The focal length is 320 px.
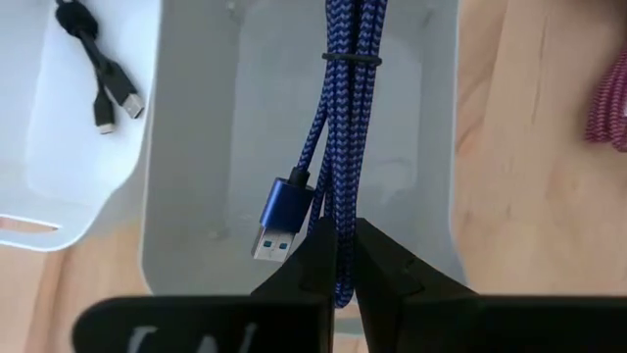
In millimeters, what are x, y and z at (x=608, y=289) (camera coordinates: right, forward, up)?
(181, 195, -69)

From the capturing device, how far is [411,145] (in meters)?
0.206

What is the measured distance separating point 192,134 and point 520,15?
0.723ft

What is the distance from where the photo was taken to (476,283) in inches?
7.92

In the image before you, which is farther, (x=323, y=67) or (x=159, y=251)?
(x=323, y=67)

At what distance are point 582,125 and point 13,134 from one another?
15.21 inches

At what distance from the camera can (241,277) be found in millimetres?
182

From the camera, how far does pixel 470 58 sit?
0.208 meters

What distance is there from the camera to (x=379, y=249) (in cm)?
8.0

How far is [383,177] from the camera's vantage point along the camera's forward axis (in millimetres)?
207

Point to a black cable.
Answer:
[98, 68]

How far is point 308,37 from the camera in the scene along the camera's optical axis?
0.214 m

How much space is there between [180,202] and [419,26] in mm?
184

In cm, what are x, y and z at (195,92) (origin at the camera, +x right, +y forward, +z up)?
(-6.4, 16.9, 4.6)

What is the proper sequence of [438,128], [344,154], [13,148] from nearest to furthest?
[344,154]
[438,128]
[13,148]

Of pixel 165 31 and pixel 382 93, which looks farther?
pixel 382 93

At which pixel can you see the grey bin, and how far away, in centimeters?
(196,176), 17.5 centimeters

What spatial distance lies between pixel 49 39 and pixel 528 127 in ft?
1.125

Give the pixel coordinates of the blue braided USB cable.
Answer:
[342,127]

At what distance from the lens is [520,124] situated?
8.00 inches
